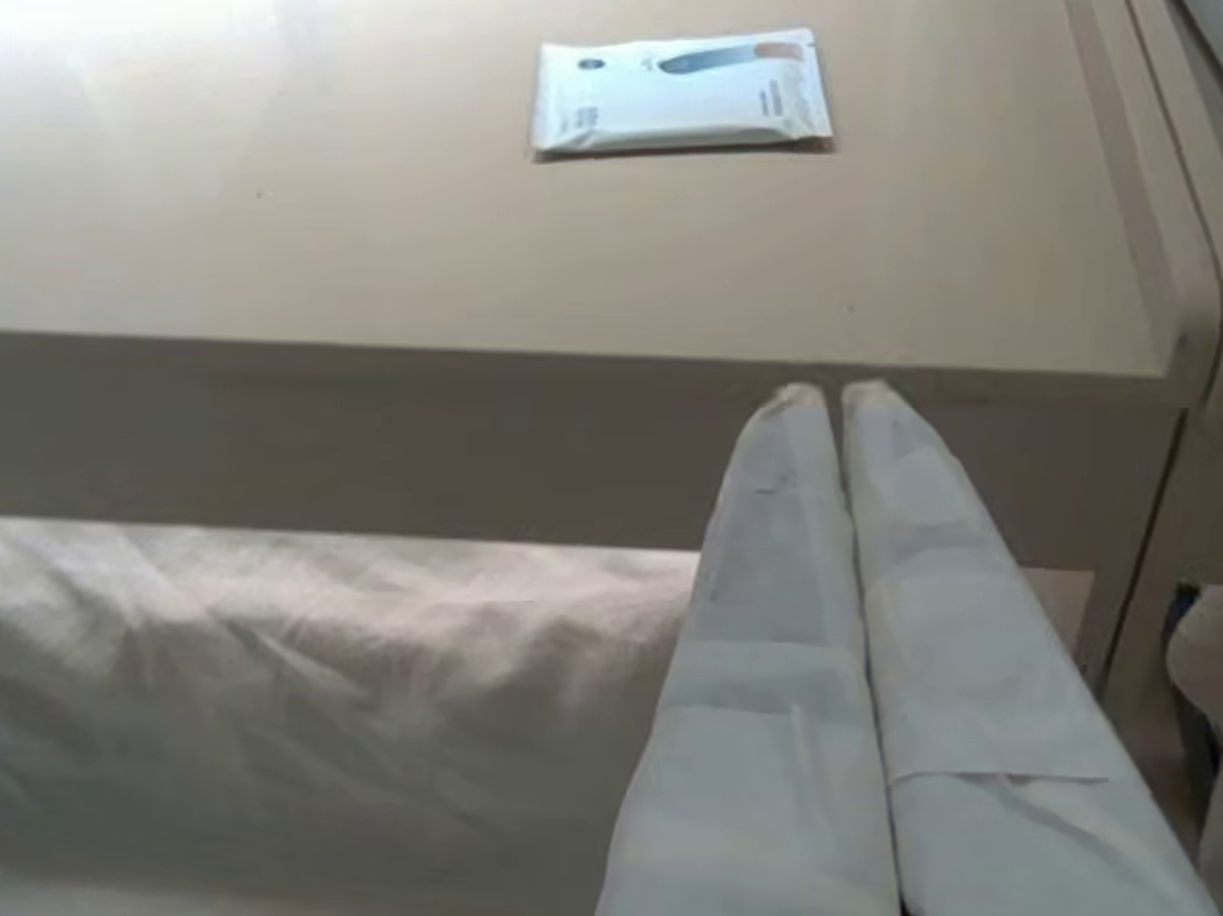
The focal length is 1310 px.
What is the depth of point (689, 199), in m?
0.511
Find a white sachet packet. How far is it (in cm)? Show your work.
Location: (717, 89)
Edges: (536, 101), (821, 85)
Span in the image = sqrt((821 - 536)^2 + (101 - 85)^2) = 285 px
Real span: about 12.3 cm
Distance = focal length * real span / span in the image = 1310 * 12.3 / 285 = 56.5 cm
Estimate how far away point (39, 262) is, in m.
0.489
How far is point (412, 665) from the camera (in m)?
0.773
